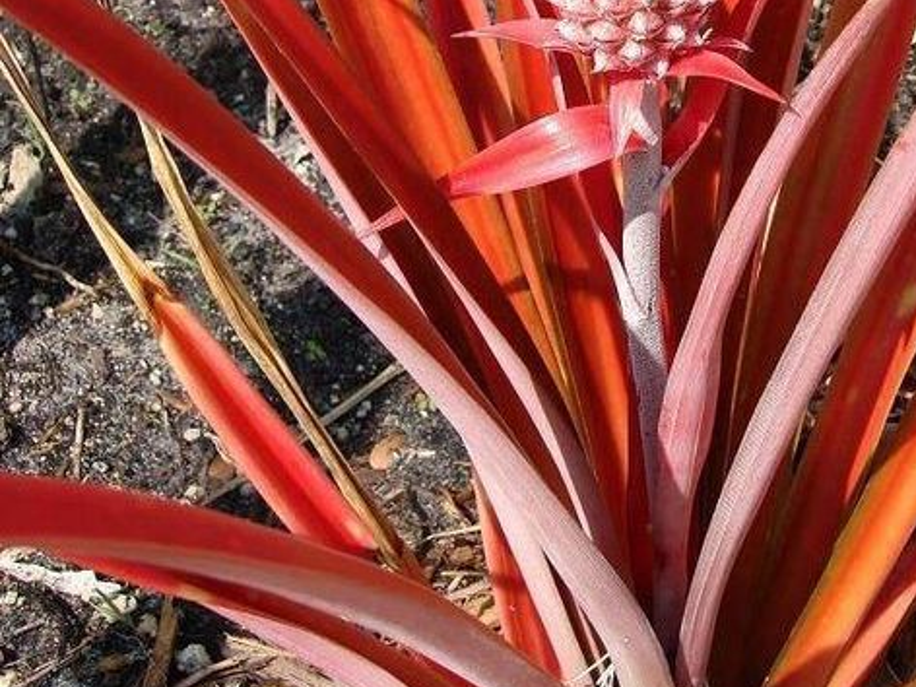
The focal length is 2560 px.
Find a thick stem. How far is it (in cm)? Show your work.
Pixel: (643, 274)
Edge pixels: (647, 84), (651, 491)
Size in the image = √((651 - 647)² + (491 - 84)²) = 407 px
Real size ≈ 15.0 cm
Distance from the camera = focal length × real size / size in the image = 2560 × 15.0 / 407 = 94.3 cm
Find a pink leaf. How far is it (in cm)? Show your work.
Pixel: (538, 154)
Edge pixels: (445, 189), (612, 125)
Size in the image = √((612 - 445)² + (189 - 125)²) = 179 px
Real size ≈ 6.2 cm
Distance from the camera = focal length × real size / size in the image = 2560 × 6.2 / 179 = 88.7 cm
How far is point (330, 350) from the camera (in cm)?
133.1
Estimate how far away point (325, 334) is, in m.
1.337
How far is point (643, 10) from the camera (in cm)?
85.5
